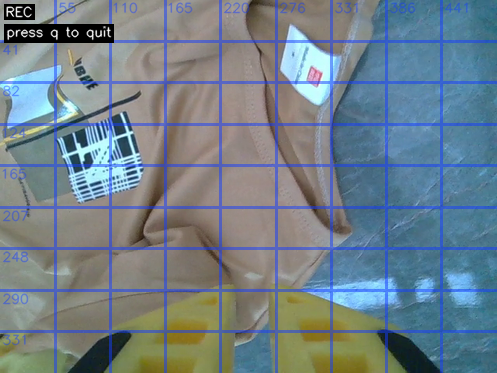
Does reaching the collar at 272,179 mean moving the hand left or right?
right
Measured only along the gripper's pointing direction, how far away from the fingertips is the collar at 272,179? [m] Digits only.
0.11
